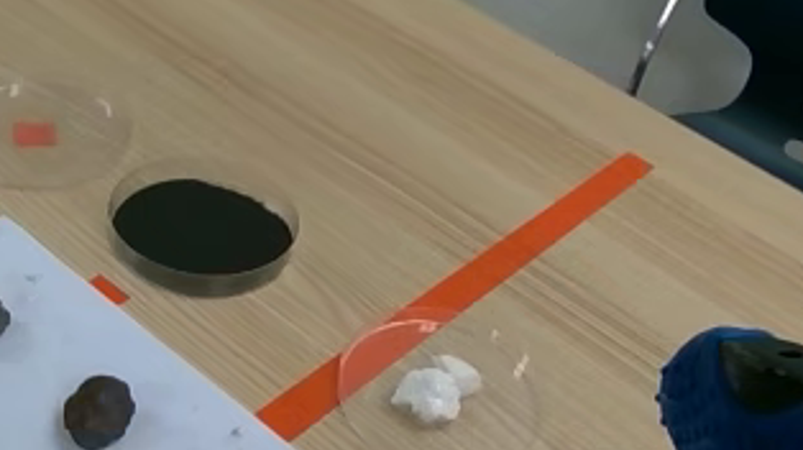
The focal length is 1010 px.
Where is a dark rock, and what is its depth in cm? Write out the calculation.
Position in the image: (98, 412)
Endpoints: (74, 438), (126, 386)
Span in pixels = √((126 - 74)² + (438 - 386)²) = 74 px
Real span ≈ 2.7 cm
Depth = focal length · real span / span in pixels = 1010 · 2.7 / 74 = 36.9 cm
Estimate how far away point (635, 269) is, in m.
0.542
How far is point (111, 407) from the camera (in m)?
0.378
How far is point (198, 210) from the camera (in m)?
0.491
